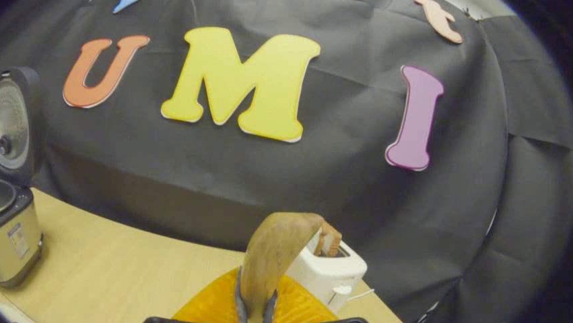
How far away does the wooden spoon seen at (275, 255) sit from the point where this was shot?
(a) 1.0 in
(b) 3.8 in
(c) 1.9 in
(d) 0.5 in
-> b
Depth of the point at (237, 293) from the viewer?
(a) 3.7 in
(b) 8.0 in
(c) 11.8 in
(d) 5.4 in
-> a
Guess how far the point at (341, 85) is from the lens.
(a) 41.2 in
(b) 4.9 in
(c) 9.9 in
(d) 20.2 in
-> d
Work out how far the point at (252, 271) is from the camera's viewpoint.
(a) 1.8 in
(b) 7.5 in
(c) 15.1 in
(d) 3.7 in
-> d
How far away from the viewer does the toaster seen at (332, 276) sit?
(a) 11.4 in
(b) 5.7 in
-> a
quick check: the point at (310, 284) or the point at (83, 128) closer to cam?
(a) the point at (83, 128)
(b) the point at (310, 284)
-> b
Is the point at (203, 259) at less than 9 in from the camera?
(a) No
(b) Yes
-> a
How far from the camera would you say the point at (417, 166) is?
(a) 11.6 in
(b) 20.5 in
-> b
